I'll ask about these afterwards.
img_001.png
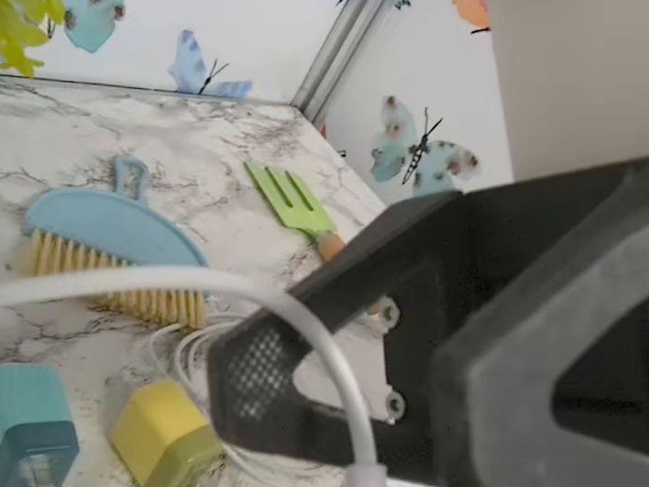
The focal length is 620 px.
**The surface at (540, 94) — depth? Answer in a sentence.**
That's 14.4 centimeters.

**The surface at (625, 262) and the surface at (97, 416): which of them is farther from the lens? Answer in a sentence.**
The surface at (97, 416) is deeper.

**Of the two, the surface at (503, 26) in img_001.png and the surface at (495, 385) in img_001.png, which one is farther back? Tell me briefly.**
The surface at (503, 26) in img_001.png, by depth.

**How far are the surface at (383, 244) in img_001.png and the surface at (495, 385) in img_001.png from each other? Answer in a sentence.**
It's about 6.1 centimeters.

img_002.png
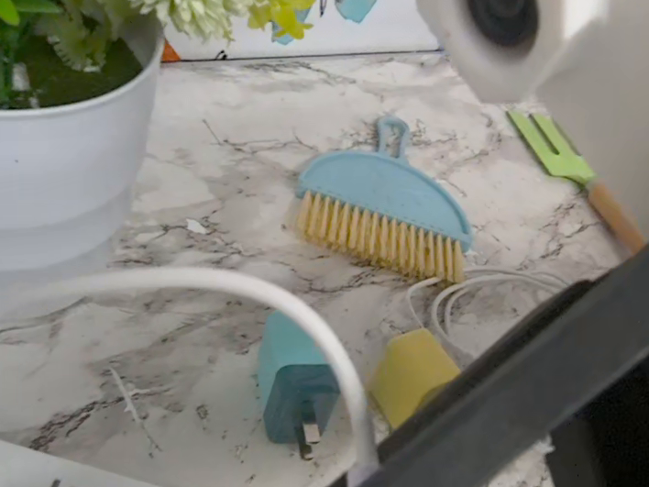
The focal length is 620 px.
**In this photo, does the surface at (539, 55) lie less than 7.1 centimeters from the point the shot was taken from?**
No.

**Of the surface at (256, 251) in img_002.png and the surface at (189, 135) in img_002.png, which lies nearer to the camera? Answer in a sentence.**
It looks like the surface at (256, 251) in img_002.png is nearer.

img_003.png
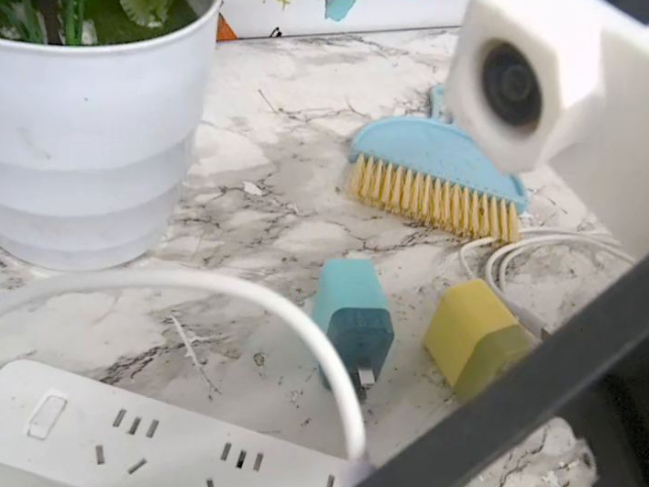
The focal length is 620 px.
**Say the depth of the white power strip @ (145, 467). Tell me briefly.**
Somewhere near 21.5 centimeters.

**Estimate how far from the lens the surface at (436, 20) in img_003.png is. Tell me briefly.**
Depth: 61.7 centimeters.

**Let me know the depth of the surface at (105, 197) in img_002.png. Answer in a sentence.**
Its depth is about 25.8 centimeters.

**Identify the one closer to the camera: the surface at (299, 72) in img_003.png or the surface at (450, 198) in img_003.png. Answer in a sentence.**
It's the surface at (450, 198) in img_003.png.

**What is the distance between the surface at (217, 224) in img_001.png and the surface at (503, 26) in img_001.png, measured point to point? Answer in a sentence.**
That's roughly 40.1 centimeters.

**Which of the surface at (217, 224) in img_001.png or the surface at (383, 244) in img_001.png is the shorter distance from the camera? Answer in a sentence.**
That would be the surface at (383, 244) in img_001.png.

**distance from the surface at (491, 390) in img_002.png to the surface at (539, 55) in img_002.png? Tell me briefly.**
Looks like 6.6 centimeters.

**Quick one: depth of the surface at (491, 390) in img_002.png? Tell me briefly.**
Looks like 7.1 centimeters.

